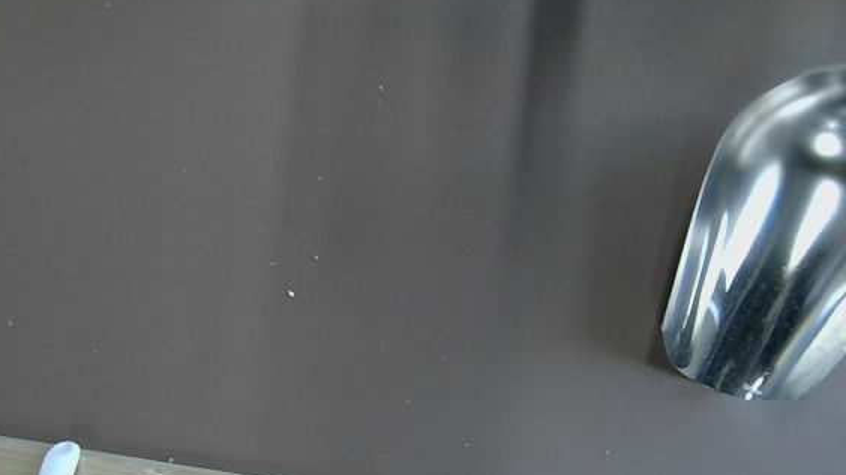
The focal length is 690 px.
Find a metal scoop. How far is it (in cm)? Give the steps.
Position in the image: (753, 322)
Edges: (753, 102), (753, 397)
Size in pixels = 397 − 102 = 295 px
Actual size ≈ 13.1 cm
Depth = focal length × actual size / size in pixels = 690 × 13.1 / 295 = 30.6 cm
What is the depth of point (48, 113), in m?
0.40
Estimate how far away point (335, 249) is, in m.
0.37
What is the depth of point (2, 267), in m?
0.40
